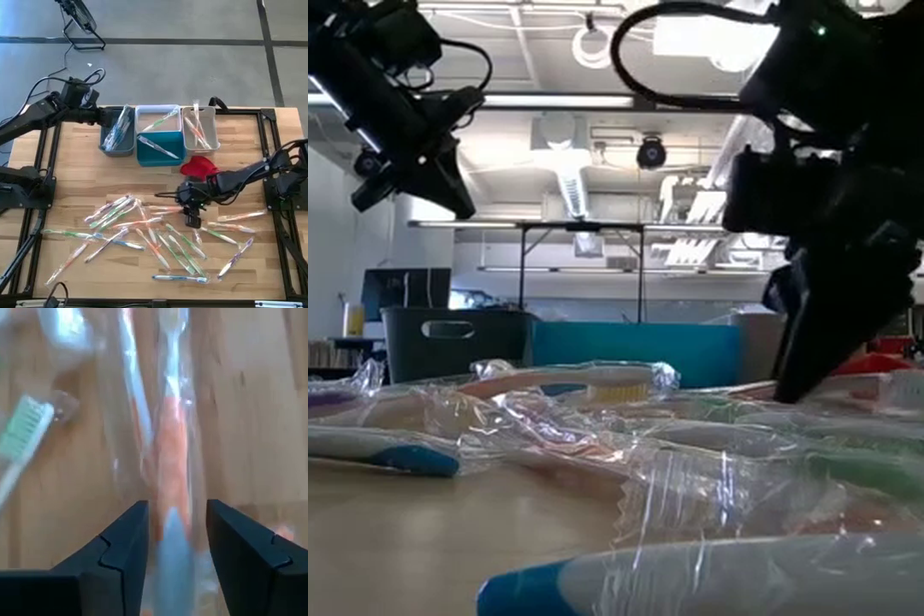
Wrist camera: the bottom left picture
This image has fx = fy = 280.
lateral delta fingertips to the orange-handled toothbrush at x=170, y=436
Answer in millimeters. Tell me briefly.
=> Just about 4 millimetres to the left.
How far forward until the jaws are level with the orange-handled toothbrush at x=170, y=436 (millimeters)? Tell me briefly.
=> About 22 millimetres.
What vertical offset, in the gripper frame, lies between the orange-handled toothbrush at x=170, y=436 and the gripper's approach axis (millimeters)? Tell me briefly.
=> 23 millimetres up in the tool frame.
